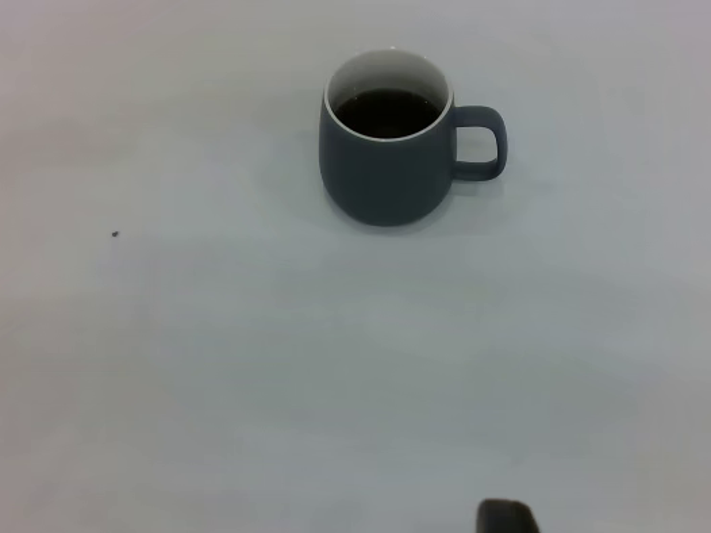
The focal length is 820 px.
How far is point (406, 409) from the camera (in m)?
0.499
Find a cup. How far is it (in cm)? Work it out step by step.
Pixel: (384, 177)
Edge pixels: (359, 56), (440, 201)
Size in the image = sqrt((440 - 359)**2 + (201 - 56)**2) = 166 px
True size ~ 10.8 cm
Distance = focal length * true size / size in the image = 820 * 10.8 / 166 = 53.3 cm
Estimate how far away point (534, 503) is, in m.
0.472
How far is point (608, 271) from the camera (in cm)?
55.0
